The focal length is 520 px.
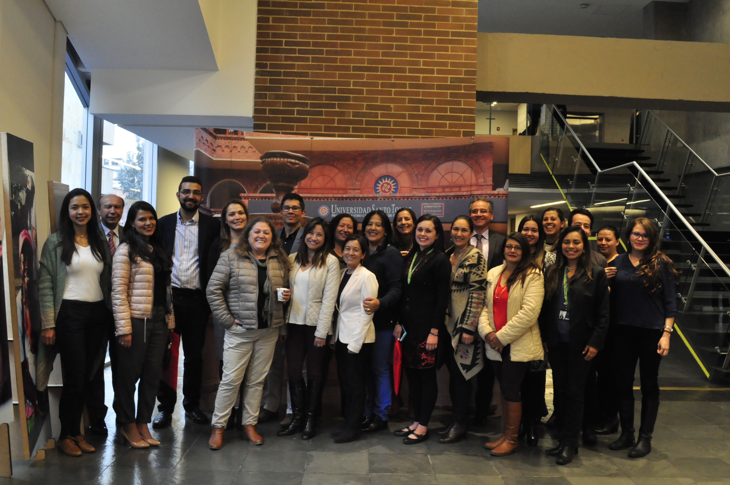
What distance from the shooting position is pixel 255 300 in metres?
3.45

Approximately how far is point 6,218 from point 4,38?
1546 mm

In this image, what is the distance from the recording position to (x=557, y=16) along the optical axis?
429 inches

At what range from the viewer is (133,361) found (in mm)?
3412

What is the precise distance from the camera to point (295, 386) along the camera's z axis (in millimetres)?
3707

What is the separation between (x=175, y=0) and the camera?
12.9 ft

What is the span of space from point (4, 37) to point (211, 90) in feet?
6.24

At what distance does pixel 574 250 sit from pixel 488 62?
326 centimetres

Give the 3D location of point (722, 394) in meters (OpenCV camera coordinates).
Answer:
(3.48, 1.48, 5.10)

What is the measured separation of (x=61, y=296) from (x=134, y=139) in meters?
3.94

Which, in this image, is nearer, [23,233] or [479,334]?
[23,233]

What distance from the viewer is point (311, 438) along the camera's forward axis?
12.0 ft

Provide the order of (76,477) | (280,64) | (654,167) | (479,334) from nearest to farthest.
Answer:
(76,477)
(479,334)
(280,64)
(654,167)

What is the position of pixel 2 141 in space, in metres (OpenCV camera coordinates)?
(-1.97, -0.55, 2.85)

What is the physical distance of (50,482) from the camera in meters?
2.91

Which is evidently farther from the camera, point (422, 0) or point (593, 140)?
point (593, 140)

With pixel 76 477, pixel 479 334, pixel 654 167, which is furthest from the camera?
pixel 654 167

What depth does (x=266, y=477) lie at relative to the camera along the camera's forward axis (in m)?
3.04

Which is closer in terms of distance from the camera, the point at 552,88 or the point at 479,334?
the point at 479,334

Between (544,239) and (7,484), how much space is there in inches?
145

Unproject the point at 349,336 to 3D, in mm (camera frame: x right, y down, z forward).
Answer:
(-104, 640, 3580)

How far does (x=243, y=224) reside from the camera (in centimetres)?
386

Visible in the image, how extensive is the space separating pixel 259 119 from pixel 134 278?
8.21 feet
